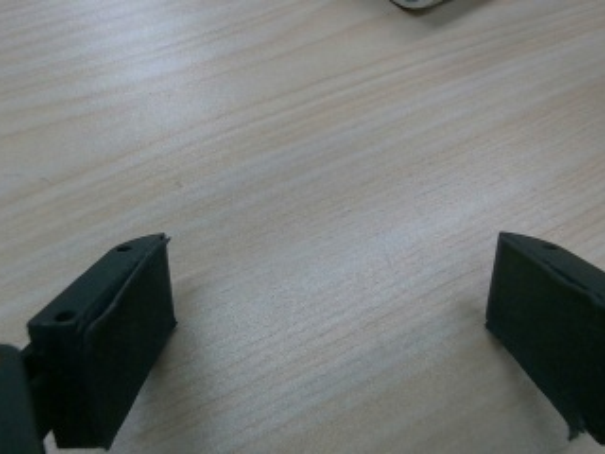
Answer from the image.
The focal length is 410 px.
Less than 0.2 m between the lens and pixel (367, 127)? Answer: yes
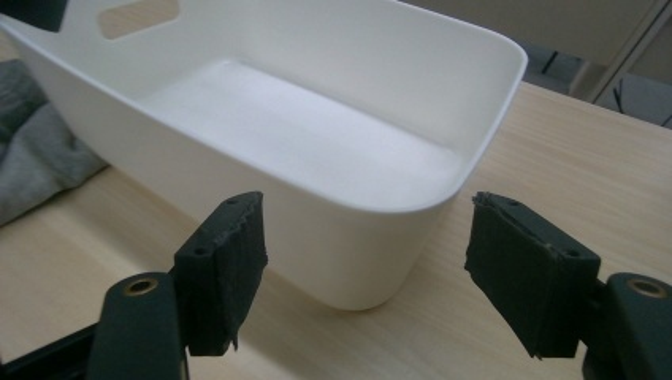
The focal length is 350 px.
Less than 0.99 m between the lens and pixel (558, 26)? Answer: no
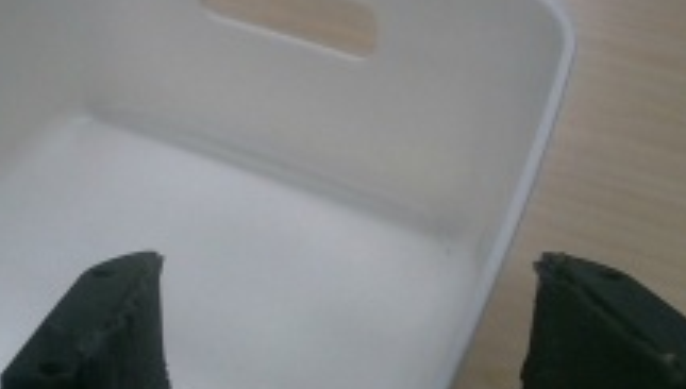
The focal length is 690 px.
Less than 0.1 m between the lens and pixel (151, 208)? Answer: no
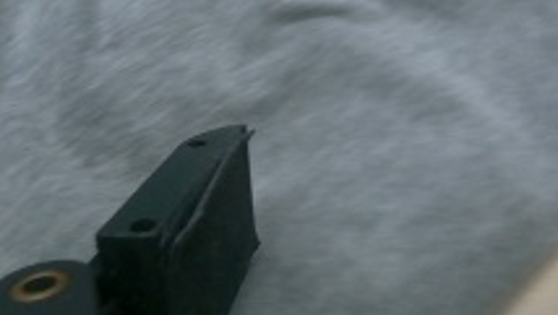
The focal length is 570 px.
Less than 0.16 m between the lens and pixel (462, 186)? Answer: yes
